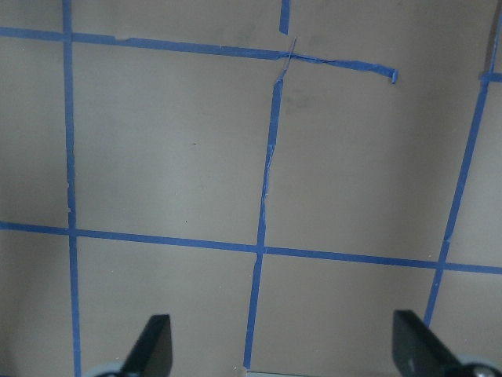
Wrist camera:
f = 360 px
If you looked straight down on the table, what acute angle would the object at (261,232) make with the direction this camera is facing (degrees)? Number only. 0
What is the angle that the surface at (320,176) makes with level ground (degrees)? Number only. 0
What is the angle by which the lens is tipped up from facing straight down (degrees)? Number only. 15
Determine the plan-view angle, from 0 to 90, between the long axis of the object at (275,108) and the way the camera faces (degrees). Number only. 1
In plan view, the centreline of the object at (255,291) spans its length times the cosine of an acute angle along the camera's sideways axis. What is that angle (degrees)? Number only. 84
